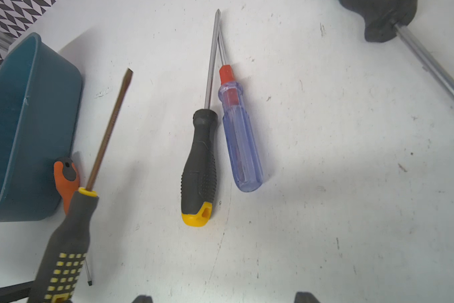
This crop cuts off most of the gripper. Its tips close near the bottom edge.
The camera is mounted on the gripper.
To line the gripper up with the teal storage box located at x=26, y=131, it needs to move 8.6 in left.
To line the gripper up with the yellow-dotted screwdriver located at x=64, y=257, it needs to move 4.3 in left.
To line the gripper up with the yellow-and-black screwdriver located at x=200, y=172, it needs to move 0.4 in left.
